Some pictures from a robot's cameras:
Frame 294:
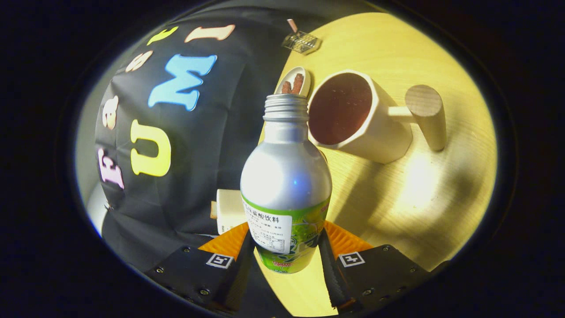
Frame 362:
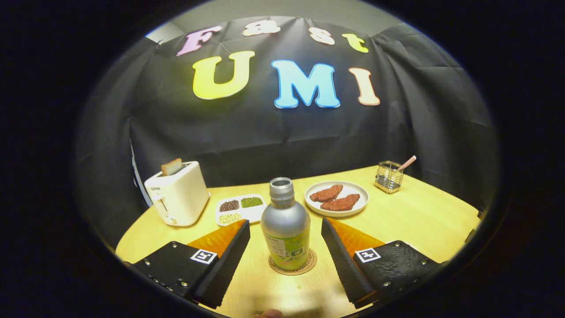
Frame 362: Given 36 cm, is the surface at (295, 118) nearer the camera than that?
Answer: no
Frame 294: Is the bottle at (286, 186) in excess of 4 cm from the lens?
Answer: yes
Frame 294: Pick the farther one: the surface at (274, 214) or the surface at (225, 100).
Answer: The surface at (225, 100) is the more distant one.
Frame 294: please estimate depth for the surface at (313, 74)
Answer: Somewhere near 31.7 cm.
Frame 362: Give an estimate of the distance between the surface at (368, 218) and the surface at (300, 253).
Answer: My estimate is 22.7 cm.
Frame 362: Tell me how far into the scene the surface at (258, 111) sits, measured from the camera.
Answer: Roughly 54.9 cm.
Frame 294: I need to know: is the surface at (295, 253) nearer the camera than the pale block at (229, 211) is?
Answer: yes
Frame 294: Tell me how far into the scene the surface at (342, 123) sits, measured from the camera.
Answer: Maybe 15.8 cm.
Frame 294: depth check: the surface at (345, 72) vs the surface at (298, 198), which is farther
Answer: The surface at (345, 72) lies farther out.
